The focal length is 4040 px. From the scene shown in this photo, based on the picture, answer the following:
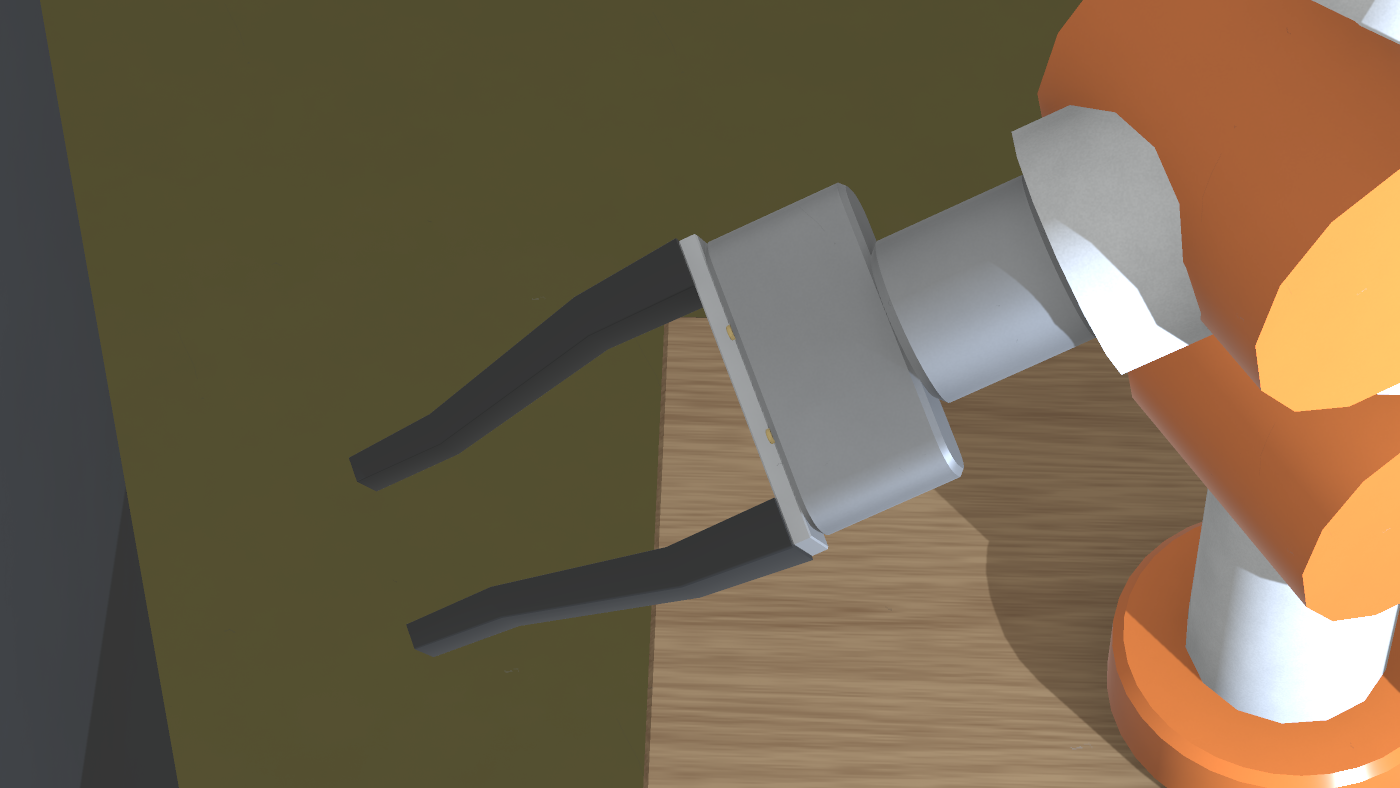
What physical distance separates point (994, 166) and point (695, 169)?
199 mm

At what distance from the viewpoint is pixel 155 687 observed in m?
1.932

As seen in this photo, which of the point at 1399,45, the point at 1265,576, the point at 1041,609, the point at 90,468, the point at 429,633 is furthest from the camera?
the point at 90,468

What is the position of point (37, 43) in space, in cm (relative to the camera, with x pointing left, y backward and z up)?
(26.0, -158.7, 13.8)

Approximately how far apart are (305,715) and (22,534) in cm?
84.2

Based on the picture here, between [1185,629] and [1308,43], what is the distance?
1.590 ft

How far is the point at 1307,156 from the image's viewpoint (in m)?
1.097

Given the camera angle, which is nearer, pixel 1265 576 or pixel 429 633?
pixel 429 633

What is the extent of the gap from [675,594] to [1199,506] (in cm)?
50.6

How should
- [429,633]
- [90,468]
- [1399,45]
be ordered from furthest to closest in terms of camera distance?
[90,468]
[429,633]
[1399,45]

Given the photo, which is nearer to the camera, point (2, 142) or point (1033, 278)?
point (1033, 278)

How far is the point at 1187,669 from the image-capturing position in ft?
5.084

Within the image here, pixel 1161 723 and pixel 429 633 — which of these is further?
pixel 1161 723

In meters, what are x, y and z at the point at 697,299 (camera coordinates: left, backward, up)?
(0.001, -1.204, 0.028)

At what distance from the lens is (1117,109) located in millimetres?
1140

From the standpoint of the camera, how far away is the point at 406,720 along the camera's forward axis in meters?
2.407

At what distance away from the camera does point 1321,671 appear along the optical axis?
1509 millimetres

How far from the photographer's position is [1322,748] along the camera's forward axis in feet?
5.008

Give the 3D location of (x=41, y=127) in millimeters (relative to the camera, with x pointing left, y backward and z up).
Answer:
(261, -1599, 105)

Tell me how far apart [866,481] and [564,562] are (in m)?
1.328

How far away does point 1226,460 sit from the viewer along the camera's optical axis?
1.426m

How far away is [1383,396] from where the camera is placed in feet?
4.564

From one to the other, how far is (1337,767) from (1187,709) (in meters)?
0.061
